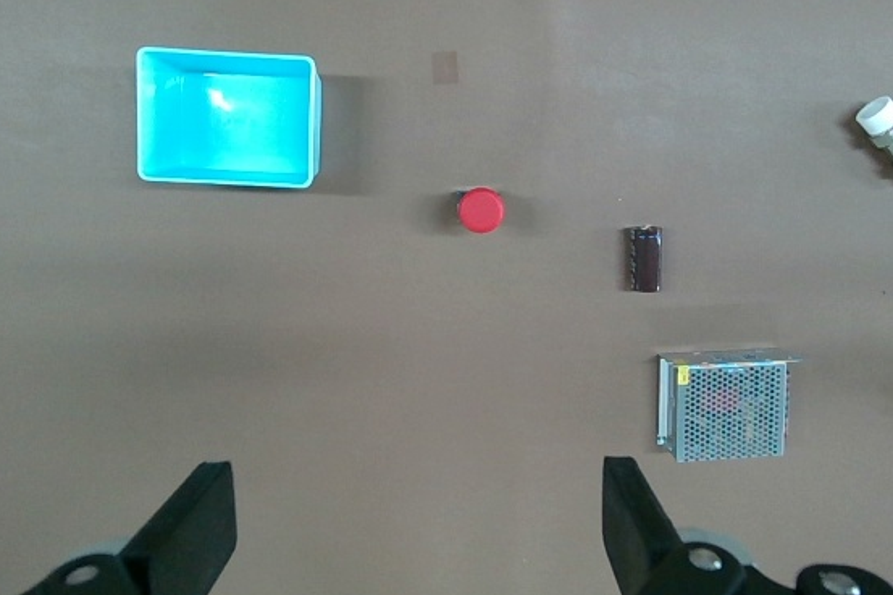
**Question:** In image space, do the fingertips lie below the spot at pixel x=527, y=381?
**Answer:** yes

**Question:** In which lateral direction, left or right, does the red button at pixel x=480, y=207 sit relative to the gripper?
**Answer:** right

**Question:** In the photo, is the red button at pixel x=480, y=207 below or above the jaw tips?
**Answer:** above

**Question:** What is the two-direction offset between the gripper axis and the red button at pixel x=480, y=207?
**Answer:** right by 0.025 metres, up by 0.056 metres

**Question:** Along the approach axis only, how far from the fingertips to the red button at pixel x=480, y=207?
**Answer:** 0.370 metres

